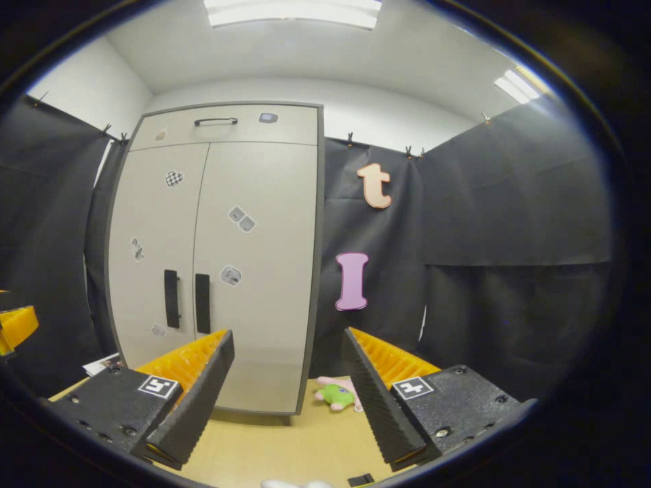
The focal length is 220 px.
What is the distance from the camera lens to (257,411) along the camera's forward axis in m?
0.409

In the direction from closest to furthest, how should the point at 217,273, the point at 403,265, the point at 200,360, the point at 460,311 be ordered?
the point at 200,360, the point at 217,273, the point at 460,311, the point at 403,265

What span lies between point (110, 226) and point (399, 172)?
1.363 metres

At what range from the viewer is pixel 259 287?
1.382 ft

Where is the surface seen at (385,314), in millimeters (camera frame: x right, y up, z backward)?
(333, -417, -1082)

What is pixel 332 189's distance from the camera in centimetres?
108.0

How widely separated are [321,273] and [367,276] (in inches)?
9.38

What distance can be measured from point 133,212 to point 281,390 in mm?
624

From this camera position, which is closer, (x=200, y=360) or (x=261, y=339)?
(x=200, y=360)

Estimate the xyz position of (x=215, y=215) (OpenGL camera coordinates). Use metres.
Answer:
(-0.227, 0.069, -0.408)

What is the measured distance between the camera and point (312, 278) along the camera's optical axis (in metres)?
0.445

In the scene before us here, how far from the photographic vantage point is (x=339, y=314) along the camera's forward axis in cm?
102.5

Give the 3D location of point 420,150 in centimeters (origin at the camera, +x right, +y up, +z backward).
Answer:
(70.0, 73.6, -130.0)

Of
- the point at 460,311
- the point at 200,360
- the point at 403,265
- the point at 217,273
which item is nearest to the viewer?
the point at 200,360

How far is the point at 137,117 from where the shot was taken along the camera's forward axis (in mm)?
867

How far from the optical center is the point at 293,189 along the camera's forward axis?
0.444 metres

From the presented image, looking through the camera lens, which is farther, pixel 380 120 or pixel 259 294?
pixel 380 120

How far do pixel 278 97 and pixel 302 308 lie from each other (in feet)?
5.199

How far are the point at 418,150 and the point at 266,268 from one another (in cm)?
141.4

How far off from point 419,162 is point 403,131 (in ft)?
1.090

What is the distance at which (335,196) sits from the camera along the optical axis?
1.076 metres

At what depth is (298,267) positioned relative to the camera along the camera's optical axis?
1.437ft
